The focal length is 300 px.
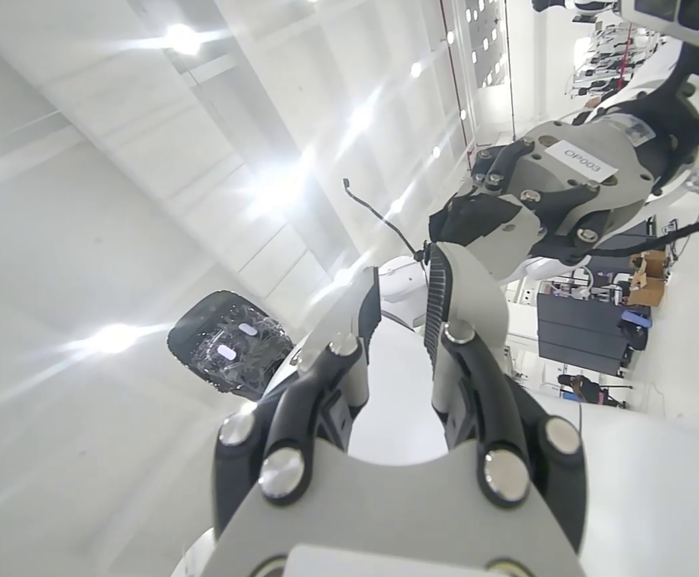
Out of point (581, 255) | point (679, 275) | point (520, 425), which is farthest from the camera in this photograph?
point (679, 275)

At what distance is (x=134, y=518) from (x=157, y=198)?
165.16 inches

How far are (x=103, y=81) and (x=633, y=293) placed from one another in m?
6.71

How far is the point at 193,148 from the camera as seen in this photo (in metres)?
4.01

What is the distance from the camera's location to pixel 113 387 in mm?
4184

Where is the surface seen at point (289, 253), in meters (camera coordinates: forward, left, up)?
(5.226, 0.960, 0.623)

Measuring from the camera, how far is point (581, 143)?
13.9cm

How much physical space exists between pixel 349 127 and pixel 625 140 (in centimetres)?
575.0

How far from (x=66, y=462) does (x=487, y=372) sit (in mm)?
5289

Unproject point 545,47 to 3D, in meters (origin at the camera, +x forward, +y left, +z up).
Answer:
(4.717, -3.723, 4.600)

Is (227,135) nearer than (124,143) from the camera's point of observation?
No

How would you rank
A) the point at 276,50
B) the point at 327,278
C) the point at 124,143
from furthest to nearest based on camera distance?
1. the point at 327,278
2. the point at 276,50
3. the point at 124,143

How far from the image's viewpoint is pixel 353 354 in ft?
0.29

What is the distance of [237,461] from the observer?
0.239ft

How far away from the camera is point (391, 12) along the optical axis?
4.98m

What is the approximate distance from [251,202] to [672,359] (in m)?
5.51

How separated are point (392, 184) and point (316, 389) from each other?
6.45 m

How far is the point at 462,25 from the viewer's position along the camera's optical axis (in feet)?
18.44

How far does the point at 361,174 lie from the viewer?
18.283 ft

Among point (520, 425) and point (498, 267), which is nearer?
point (520, 425)

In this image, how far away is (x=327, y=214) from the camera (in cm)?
543.4

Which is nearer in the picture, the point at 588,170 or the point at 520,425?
the point at 520,425

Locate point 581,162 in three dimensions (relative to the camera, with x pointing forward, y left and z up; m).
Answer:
(0.134, -0.124, 0.068)
